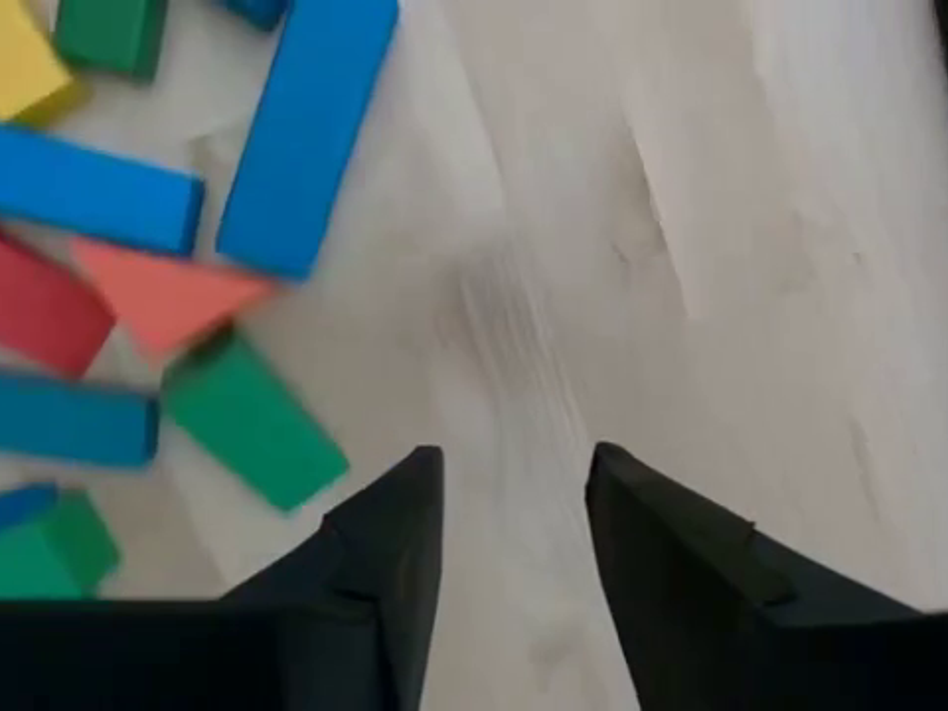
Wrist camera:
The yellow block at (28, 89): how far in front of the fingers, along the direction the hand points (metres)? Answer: Approximately 0.102 m.
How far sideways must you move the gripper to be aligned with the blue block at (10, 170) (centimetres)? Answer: Maybe 14.4 cm to the left.
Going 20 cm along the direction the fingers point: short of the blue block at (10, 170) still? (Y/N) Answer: N
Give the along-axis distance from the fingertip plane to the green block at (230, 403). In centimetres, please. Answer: Around 8.4 cm to go.
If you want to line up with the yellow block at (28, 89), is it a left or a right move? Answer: I'd say left.
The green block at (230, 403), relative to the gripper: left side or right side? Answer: For the green block at (230, 403), it's left.
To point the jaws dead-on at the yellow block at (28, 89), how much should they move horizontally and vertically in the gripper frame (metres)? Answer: It's 0.137 m to the left and 0.064 m up in the gripper's frame.
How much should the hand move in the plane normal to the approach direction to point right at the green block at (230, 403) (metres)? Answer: In the end effector's frame, pointing the fingers straight at the green block at (230, 403) calls for a shift of 0.083 m to the left and 0.027 m down.
